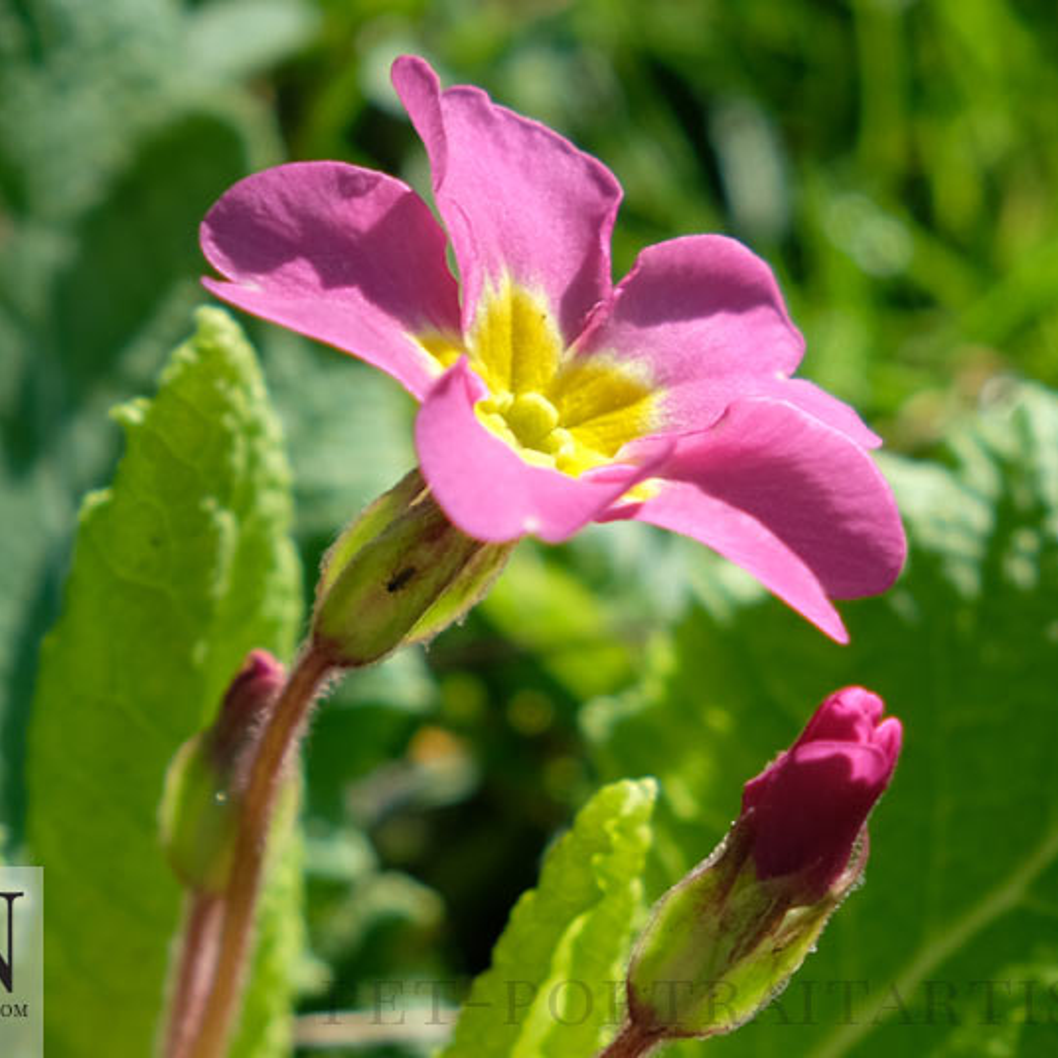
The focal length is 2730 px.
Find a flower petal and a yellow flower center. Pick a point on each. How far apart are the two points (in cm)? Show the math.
Flower petal: pixel (709, 334), depth ≈ 11.3 cm
Yellow flower center: pixel (547, 385), depth ≈ 11.5 cm
Difference across the image ≈ 0.7 cm
Depth difference = 11.5 − 11.3 = 0.2 cm
Distance = √(difference across the image² + depth difference²) = √(0.7² + 0.2²) = 0.7 cm
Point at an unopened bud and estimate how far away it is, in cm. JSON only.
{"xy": [766, 877], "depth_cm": 10.5}
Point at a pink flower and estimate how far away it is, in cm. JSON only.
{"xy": [567, 354], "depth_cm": 11.4}
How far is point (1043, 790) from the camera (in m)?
0.136
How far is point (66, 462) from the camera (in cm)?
15.9
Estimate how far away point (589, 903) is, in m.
0.116
